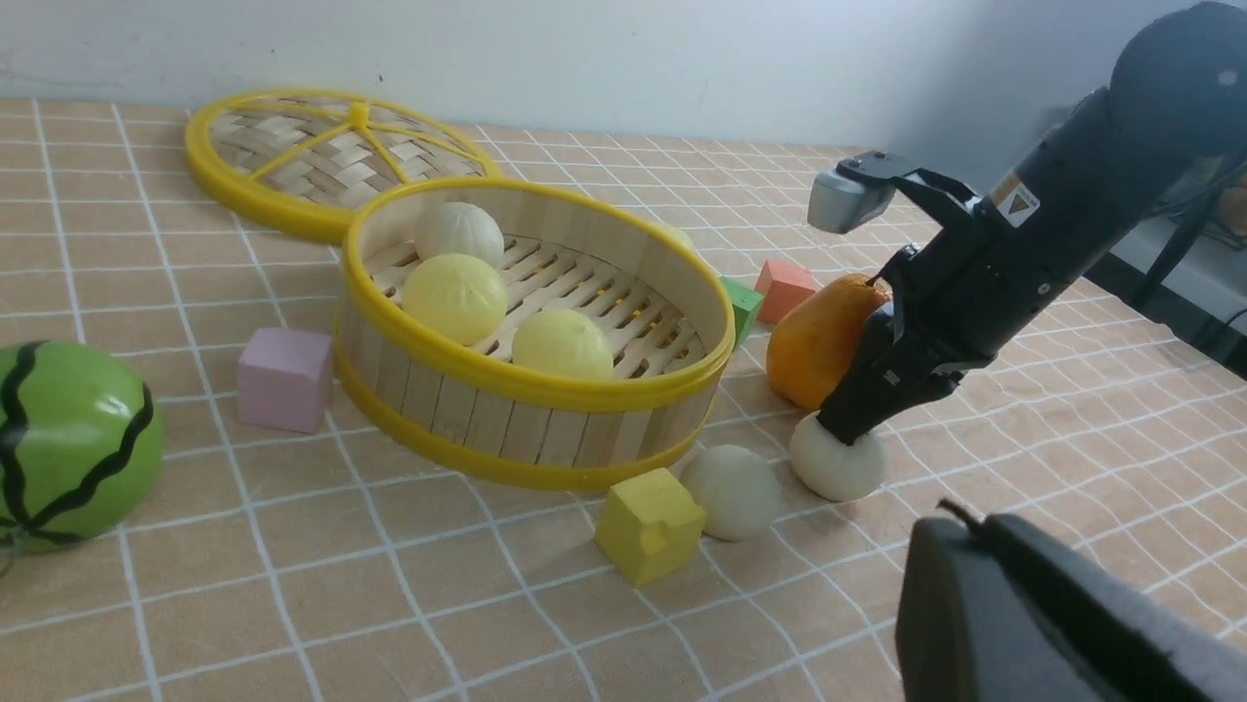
1. If the yellow bun @ (452, 289) and the yellow cube @ (651, 523) were packed in a box in reverse order from how the photo shows them, which side would the yellow bun @ (452, 289) be on, right or left?
right
2. If the yellow bun @ (452, 289) is tapped gently on its right side as the camera sees it, so it shifts a bit, are the yellow cube @ (651, 523) and the yellow bun @ (452, 289) closer together or further apart afterwards?
further apart
